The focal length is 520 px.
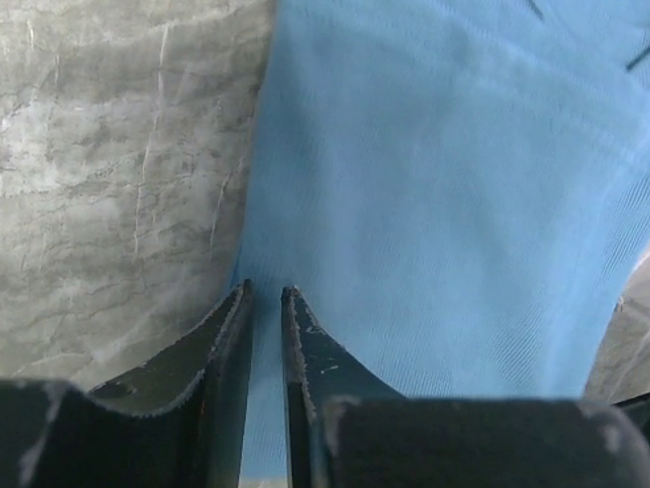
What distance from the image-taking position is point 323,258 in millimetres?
176

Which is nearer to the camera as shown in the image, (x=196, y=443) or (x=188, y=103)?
(x=196, y=443)

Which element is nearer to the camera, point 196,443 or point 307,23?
point 196,443

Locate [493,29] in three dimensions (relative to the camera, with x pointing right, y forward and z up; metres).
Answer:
(0.056, 0.175, 0.072)

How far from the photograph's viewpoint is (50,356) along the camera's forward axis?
0.147m

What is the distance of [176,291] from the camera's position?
15.9cm

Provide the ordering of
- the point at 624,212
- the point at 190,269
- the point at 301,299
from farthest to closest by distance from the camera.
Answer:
the point at 624,212 > the point at 190,269 > the point at 301,299

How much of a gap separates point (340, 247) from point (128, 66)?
0.087m

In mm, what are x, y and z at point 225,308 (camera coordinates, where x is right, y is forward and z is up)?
(-23, 119, -15)

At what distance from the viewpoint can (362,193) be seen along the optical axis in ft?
0.572

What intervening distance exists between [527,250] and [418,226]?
0.182 feet

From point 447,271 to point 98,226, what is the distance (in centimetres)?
12.8

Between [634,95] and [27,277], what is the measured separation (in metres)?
0.231

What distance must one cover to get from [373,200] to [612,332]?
0.193 m

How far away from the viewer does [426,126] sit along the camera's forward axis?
0.579ft

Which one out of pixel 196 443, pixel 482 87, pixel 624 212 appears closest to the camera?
pixel 196 443

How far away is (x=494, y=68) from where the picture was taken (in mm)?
180

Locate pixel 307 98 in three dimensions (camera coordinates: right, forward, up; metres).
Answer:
(-0.005, 0.154, 0.043)

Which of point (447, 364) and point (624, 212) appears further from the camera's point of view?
point (624, 212)

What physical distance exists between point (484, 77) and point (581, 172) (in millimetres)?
68

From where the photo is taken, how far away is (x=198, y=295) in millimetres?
164

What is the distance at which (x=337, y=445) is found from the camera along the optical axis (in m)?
0.032

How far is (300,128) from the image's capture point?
0.157m
